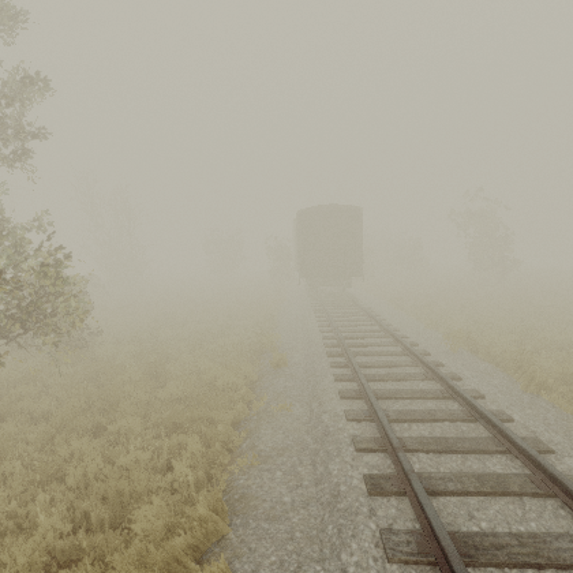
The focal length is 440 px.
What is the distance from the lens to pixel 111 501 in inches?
206

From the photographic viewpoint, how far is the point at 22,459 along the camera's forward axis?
6.60 metres

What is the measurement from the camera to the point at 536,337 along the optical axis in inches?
559

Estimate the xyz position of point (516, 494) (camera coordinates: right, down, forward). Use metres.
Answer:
(2.45, 2.25, 4.89)

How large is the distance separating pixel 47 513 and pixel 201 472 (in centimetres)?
201

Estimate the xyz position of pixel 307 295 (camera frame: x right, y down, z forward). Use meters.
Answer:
(1.14, 0.56, 25.66)

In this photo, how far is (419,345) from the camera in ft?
39.8

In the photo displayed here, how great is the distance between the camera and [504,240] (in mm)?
31066

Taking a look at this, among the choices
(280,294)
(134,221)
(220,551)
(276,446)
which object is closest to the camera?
(220,551)

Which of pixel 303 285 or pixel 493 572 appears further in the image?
pixel 303 285

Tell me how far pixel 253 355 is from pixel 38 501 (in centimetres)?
852

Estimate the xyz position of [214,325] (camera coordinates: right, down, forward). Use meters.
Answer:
(-2.95, 1.60, 17.50)

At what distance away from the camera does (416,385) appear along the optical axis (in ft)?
28.6

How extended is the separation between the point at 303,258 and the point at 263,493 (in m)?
19.0

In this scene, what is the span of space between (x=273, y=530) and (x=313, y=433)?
2417 mm

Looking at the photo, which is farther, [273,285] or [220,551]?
[273,285]

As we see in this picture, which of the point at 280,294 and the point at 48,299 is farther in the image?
the point at 280,294

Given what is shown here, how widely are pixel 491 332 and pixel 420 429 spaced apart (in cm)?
974

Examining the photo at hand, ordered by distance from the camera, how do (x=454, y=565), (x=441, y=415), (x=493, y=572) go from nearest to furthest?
1. (x=454, y=565)
2. (x=493, y=572)
3. (x=441, y=415)

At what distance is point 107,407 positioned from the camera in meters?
8.57

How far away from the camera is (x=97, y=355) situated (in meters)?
13.1

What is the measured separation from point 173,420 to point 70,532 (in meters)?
2.87
